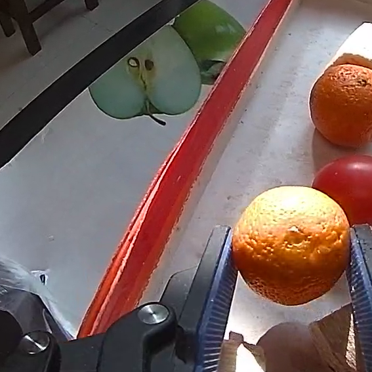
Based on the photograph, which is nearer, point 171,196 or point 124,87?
point 171,196

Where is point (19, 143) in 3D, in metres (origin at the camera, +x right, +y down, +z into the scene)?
(-0.081, -0.017, 0.184)

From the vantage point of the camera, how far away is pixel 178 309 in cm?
9.0

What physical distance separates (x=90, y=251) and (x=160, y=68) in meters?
0.096

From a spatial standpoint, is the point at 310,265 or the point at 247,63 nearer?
the point at 310,265

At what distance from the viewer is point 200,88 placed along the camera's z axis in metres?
0.195

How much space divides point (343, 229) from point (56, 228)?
4.36 inches

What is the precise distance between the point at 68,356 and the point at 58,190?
3.80 inches

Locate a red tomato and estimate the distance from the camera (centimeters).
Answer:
(360, 192), 13.0 centimeters

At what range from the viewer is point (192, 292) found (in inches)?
3.70

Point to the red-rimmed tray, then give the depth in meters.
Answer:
[206, 123], 0.148 meters

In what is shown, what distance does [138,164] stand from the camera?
17.4 centimetres

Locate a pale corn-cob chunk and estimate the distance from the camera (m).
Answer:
(366,47), 0.162 m

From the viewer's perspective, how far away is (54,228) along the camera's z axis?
0.525 ft

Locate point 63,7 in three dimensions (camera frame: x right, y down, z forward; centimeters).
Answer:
(-53.4, -69.1, 148.5)

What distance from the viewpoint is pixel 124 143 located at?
0.587 ft

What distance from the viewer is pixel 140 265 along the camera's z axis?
128 mm

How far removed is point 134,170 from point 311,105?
0.263 ft

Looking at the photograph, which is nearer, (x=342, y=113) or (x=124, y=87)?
(x=342, y=113)

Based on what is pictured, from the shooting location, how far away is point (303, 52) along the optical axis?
7.85 inches
